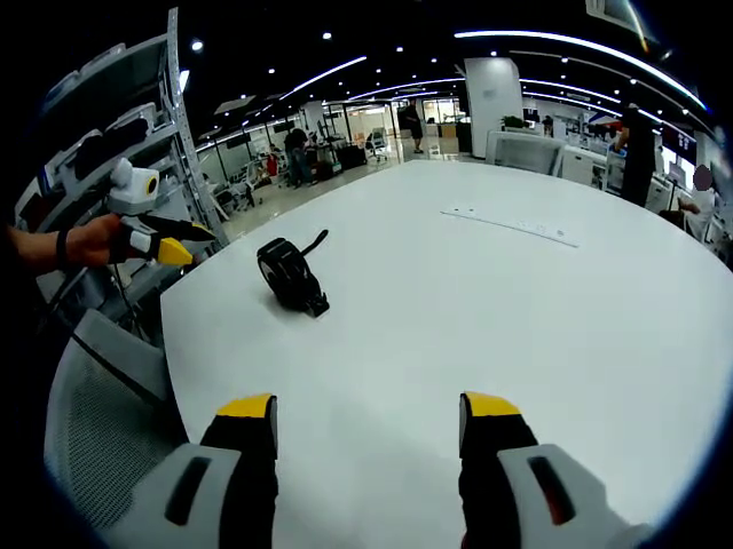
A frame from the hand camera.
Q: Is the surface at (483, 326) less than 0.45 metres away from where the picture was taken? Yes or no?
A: Yes
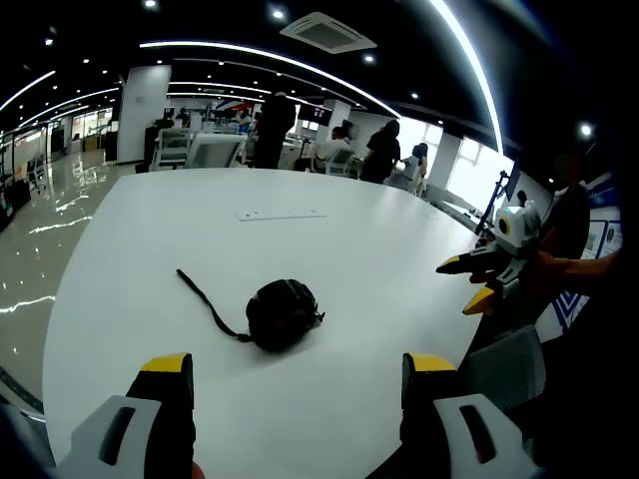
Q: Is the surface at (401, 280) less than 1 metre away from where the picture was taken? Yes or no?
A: Yes
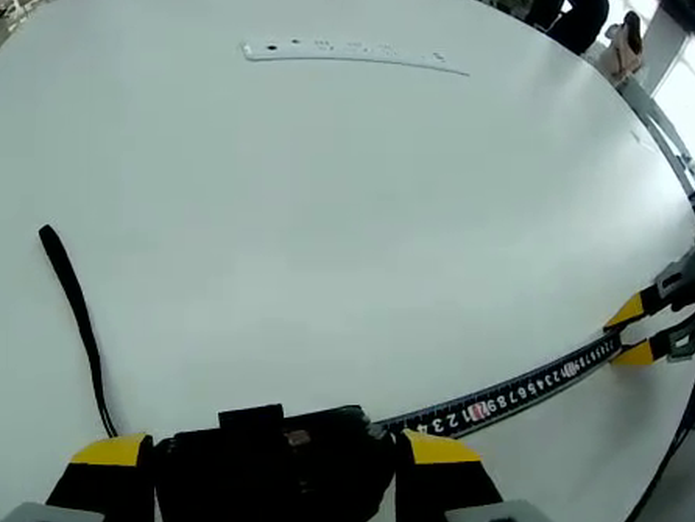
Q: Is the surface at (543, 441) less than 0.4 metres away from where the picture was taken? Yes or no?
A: Yes
